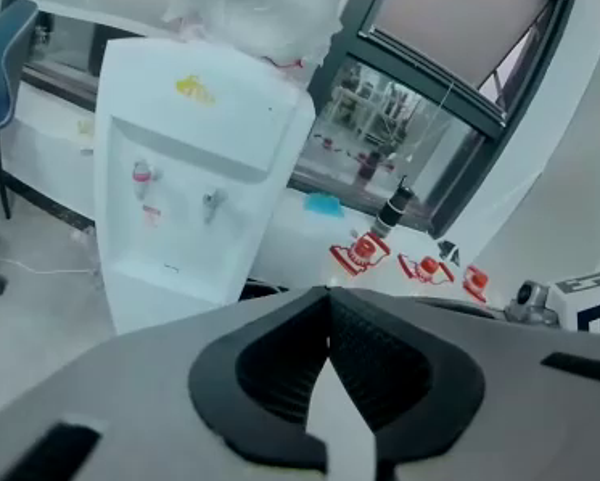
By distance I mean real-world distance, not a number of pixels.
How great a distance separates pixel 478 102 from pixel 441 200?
60.4 centimetres

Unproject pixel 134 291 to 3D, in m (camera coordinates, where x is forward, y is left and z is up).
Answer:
(0.524, 0.373, -0.134)

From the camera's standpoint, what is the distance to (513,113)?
0.80m

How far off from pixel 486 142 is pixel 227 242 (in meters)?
1.30

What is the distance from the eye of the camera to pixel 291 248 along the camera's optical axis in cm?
90.7

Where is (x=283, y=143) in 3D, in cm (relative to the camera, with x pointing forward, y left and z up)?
(30.2, 2.3, 12.5)

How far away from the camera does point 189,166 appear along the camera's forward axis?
34.6cm

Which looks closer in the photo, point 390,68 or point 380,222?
point 390,68

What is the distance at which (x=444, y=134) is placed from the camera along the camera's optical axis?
1002 millimetres

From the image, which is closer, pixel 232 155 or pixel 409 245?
pixel 232 155

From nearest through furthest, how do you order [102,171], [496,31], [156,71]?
1. [156,71]
2. [102,171]
3. [496,31]

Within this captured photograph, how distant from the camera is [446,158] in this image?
1107 mm

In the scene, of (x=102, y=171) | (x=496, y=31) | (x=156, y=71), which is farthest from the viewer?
(x=496, y=31)

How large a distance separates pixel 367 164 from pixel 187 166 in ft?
3.17

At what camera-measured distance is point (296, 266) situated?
0.96 metres

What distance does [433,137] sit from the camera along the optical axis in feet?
3.33

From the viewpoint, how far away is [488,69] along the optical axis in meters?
0.81

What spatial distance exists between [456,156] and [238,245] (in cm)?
122.9

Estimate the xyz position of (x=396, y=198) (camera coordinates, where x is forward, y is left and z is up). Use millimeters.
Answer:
(955, -401, 161)

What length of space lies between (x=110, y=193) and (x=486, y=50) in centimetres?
151.6

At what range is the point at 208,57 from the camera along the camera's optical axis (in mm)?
235

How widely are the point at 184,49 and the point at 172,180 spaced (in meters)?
0.20

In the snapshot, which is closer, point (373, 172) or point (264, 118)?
point (264, 118)
